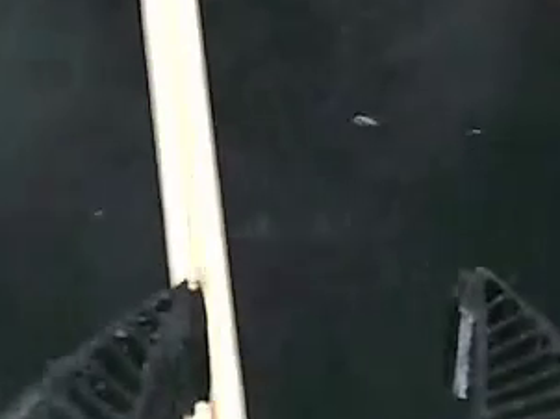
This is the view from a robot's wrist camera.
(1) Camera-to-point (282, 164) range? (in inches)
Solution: Approx. 7.3 in
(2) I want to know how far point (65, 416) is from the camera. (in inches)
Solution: Approx. 4.0 in
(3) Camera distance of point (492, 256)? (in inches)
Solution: Approx. 7.1 in
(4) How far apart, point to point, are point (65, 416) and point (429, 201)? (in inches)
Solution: Approx. 4.1 in
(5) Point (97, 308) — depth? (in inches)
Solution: Approx. 7.0 in
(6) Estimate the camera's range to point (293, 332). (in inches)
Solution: Approx. 7.0 in
